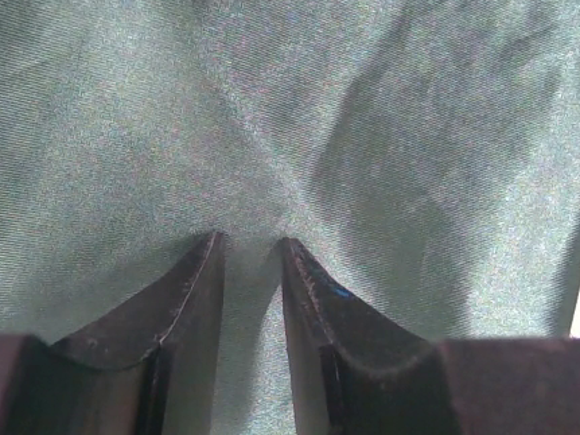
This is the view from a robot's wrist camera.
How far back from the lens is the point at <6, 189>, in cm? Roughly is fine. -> 13 centimeters
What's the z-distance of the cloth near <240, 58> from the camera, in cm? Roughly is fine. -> 14 centimeters
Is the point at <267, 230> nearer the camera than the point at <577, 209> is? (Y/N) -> Y
